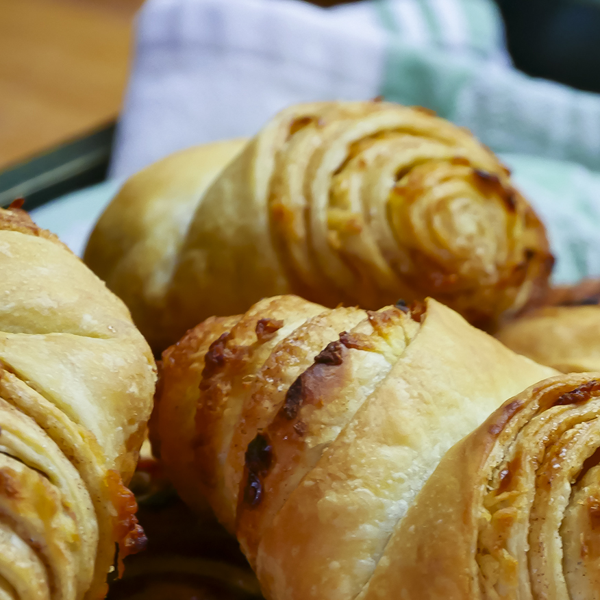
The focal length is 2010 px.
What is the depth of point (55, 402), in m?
0.301
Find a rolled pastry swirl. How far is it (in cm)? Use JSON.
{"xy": [472, 510], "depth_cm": 29.7}
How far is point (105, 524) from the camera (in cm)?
30.2
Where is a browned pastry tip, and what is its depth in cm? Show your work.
Pixel: (325, 221)
Edge pixels: (91, 237), (532, 209)
Size in the image = sqrt((532 - 91)^2 + (237 - 209)^2) = 442 px
Actual size ≈ 8.1 cm
Depth = focal length * actual size / size in the image = 2010 * 8.1 / 442 = 36.8 cm
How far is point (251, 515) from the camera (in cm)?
31.3
